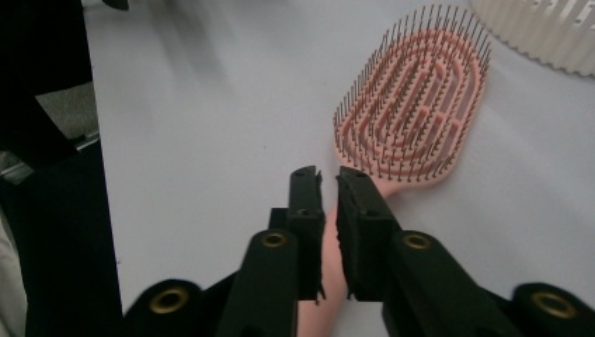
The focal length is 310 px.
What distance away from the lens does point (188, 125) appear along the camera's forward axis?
0.229m

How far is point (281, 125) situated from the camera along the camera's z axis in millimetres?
212

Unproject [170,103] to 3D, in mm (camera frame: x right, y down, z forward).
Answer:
(-102, -53, 245)

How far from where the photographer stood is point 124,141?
234mm

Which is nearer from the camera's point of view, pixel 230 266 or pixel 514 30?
pixel 230 266

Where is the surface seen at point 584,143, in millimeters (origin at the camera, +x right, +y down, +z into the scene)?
(157, -13, 166)

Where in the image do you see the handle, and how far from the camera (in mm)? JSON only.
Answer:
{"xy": [330, 268], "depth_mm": 137}

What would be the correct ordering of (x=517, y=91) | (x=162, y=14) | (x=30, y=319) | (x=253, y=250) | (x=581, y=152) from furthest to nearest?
(x=162, y=14)
(x=30, y=319)
(x=517, y=91)
(x=581, y=152)
(x=253, y=250)

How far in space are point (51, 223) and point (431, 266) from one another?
31.5 centimetres

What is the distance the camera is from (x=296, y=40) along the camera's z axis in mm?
255

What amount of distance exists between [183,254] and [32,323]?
0.138 meters

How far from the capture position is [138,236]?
190 millimetres

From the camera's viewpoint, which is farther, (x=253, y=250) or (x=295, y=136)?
(x=295, y=136)

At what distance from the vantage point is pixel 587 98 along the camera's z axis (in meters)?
0.178

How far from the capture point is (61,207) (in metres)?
0.273

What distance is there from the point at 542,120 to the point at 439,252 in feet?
0.550

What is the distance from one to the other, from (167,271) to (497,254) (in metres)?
0.175

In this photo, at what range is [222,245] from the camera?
6.97 inches
